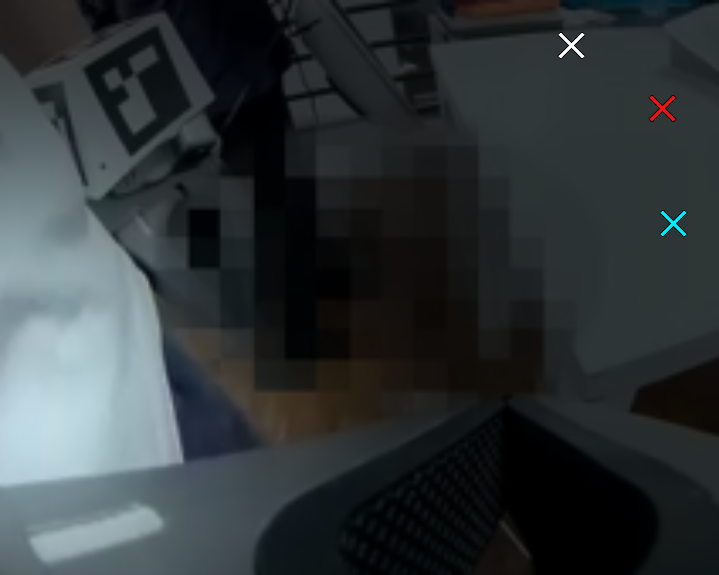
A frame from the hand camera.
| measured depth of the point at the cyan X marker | 15.3 centimeters |
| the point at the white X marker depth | 43.2 centimeters |
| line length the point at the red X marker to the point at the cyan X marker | 17.7 centimeters |
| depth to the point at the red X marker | 24.1 centimeters |
